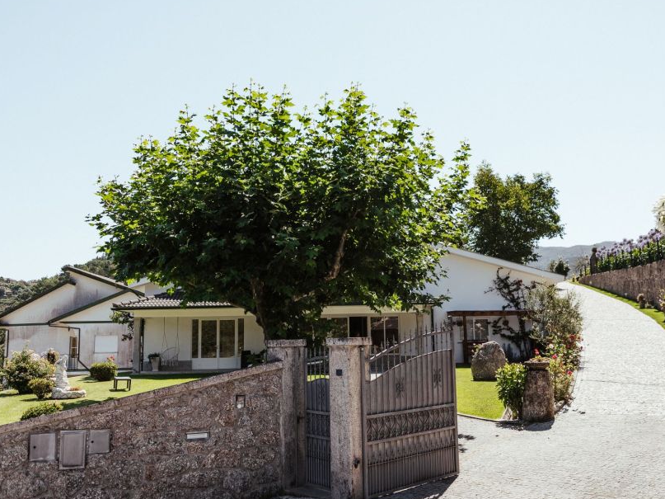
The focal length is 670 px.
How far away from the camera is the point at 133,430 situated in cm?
887

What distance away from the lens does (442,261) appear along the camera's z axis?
29716mm

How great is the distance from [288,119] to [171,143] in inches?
99.3

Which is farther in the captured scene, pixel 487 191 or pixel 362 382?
pixel 487 191

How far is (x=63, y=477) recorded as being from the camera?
8.40 m

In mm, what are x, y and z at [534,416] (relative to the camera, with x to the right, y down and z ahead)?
(4588, 3789, 15334)

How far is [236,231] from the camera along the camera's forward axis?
1296 centimetres

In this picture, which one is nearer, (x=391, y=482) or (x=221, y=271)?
(x=391, y=482)

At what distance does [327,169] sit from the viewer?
13.1 m

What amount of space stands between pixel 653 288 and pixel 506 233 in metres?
15.7

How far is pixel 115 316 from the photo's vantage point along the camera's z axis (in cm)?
2948

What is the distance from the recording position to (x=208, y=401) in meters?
9.44

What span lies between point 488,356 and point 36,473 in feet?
54.8

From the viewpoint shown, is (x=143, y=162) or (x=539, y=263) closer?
(x=143, y=162)

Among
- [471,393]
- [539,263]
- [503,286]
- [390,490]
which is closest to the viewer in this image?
[390,490]

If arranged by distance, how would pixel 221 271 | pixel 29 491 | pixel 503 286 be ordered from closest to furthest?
1. pixel 29 491
2. pixel 221 271
3. pixel 503 286

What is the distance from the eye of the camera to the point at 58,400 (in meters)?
19.6

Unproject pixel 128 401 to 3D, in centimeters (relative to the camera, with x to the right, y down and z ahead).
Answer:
(-266, 197, 893)

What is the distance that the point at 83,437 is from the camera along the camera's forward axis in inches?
336

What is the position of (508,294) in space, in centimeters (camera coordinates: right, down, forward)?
(773, 194, 2956)

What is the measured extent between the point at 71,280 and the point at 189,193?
27839 mm

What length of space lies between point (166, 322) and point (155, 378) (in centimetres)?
423

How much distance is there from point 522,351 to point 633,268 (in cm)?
1649
